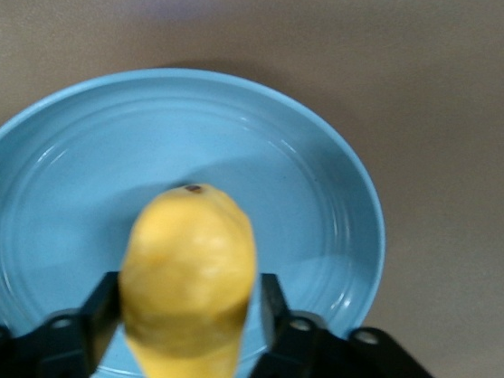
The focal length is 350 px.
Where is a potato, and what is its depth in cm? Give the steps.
Pixel: (187, 279)
Edge pixels: (118, 281), (254, 281)
Span in the image = 254 − 118 = 136 px
Actual span ≈ 5.1 cm
Distance from the camera = focal length × actual span ÷ span in the image = 350 × 5.1 ÷ 136 = 13.1 cm
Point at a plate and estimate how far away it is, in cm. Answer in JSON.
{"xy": [305, 179], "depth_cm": 16.6}
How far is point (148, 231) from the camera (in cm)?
12.6
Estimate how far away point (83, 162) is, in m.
0.16
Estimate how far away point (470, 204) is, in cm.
19.2
